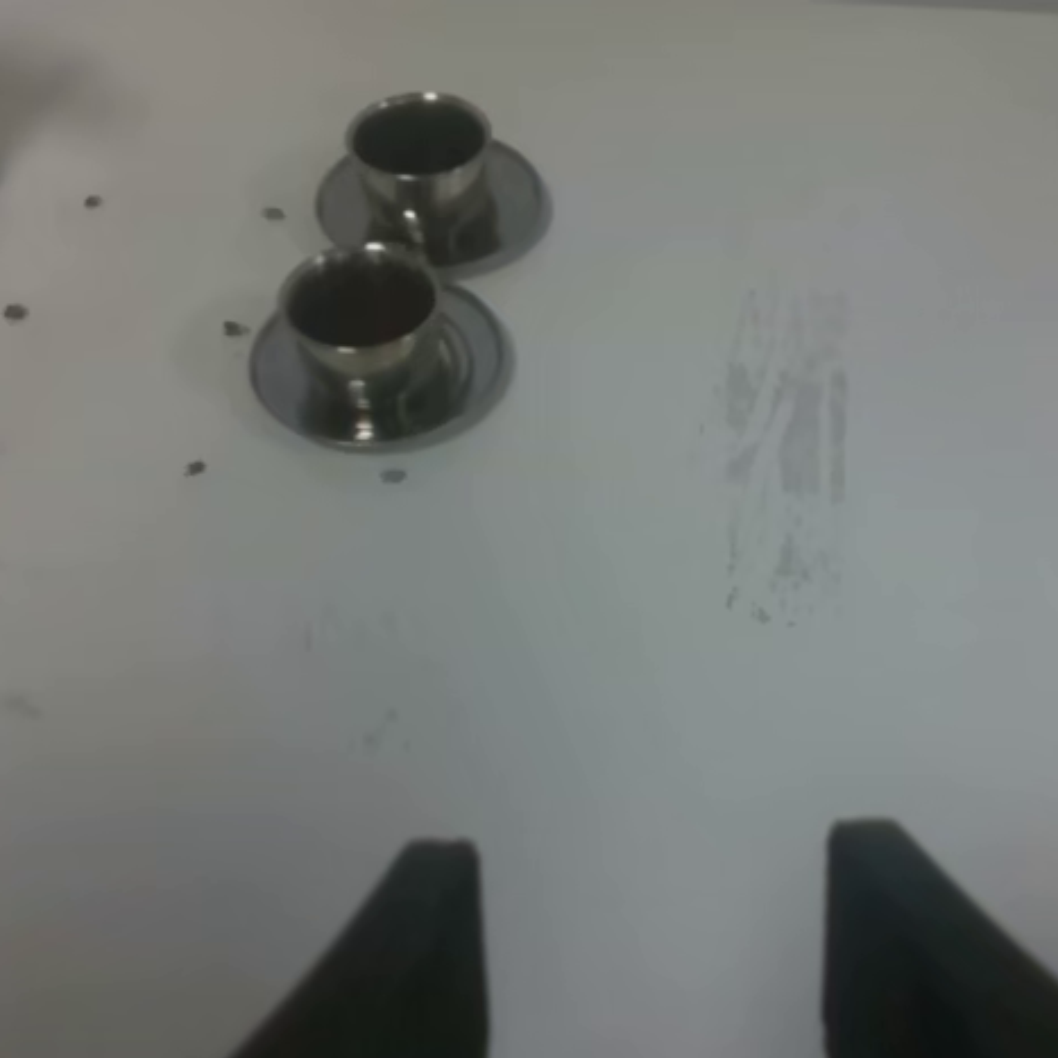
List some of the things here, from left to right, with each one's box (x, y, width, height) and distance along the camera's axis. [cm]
- metal saucer: [249, 285, 265, 168], 52.1 cm
- metal cup: [279, 242, 163, 168], 50.6 cm
- metal saucer: [315, 140, 236, 136], 58.1 cm
- metal cup: [347, 93, 145, 156], 57.3 cm

